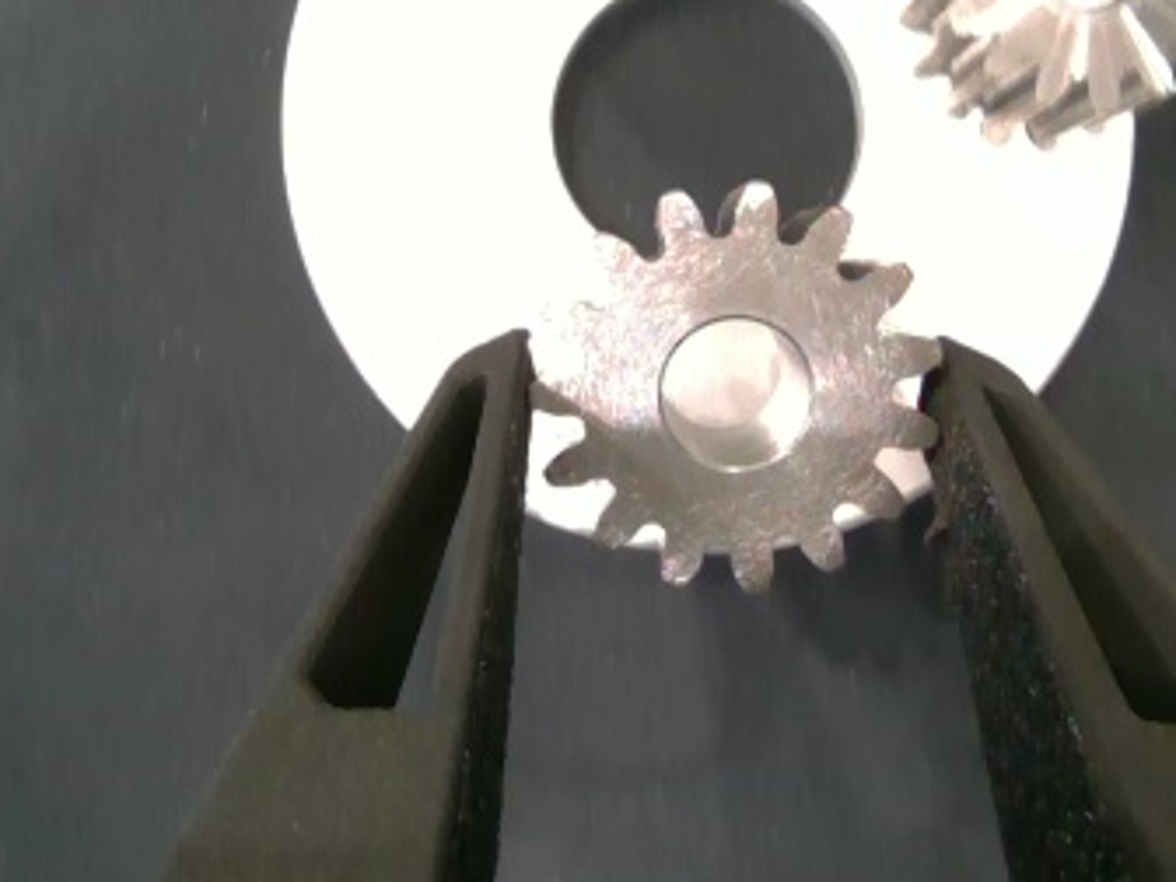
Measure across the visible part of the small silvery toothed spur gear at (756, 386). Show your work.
Actual size ~ 3.9 cm
Edges: (550, 412), (932, 364)
Apparent size = sqrt((932 - 550)**2 + (412 - 364)**2) = 385 px
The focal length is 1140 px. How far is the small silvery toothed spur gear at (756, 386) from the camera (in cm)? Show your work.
Distance from the camera = focal length * actual size / apparent size = 1140 * 3.9 / 385 = 11.5 cm
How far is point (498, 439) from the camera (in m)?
0.102
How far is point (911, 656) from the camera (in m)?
0.196
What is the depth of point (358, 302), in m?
0.186
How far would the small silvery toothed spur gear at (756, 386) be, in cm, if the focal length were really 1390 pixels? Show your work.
Distance from the camera = focal length * actual size / apparent size = 1390 * 3.9 / 385 = 14.1 cm
